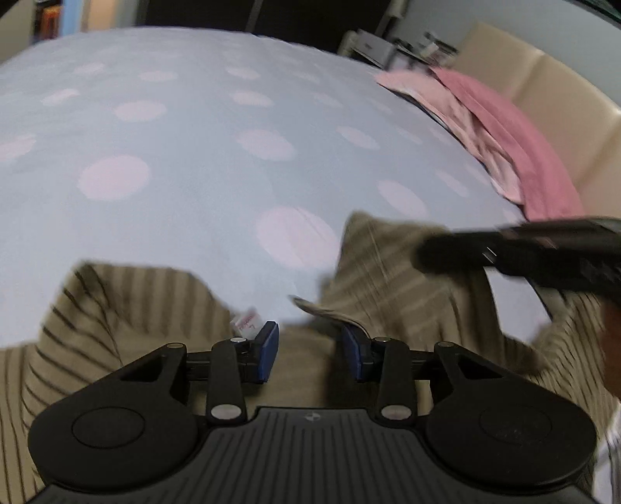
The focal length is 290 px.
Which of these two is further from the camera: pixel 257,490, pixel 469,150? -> pixel 469,150
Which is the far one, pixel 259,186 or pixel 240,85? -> pixel 240,85
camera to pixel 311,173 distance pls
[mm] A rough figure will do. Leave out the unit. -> 306
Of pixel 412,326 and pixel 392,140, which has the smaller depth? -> pixel 412,326
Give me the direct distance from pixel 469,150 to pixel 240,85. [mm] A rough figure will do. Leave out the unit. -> 602
